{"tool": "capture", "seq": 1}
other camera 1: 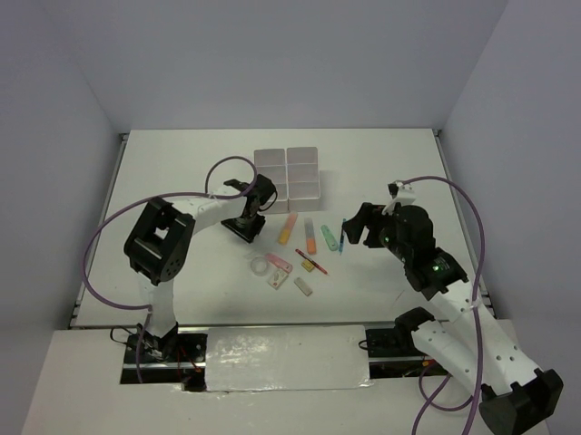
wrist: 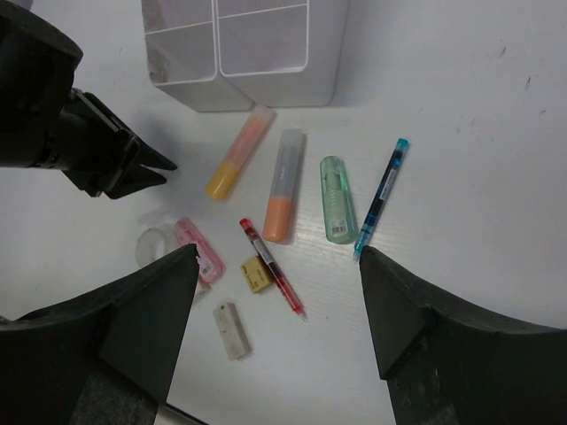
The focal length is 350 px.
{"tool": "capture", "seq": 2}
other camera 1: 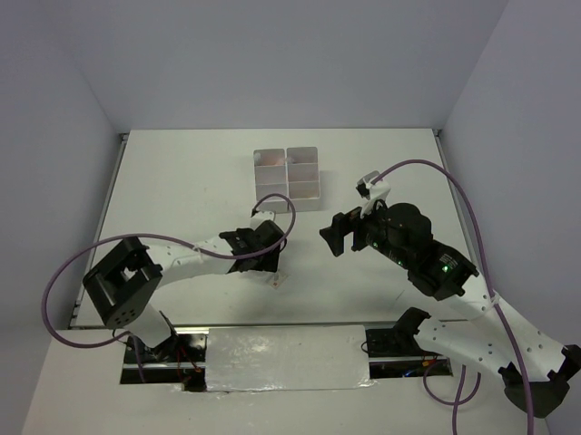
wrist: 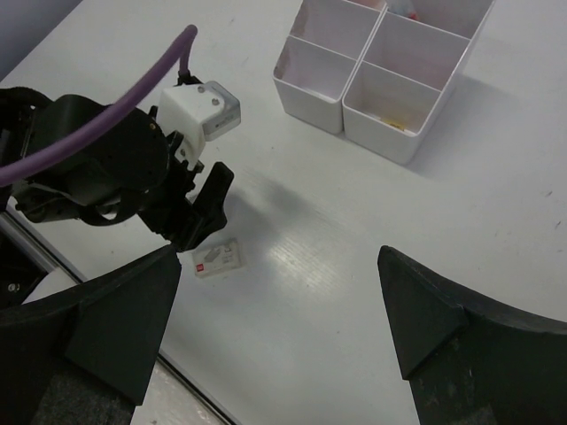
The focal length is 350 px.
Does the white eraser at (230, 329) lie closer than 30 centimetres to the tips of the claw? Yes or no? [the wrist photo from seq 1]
yes
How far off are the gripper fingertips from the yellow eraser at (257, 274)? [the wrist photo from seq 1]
about 20.3 centimetres
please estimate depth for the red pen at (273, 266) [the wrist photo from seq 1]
about 34.5 centimetres
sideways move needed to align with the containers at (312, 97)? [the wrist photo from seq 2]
right: 2.8 centimetres
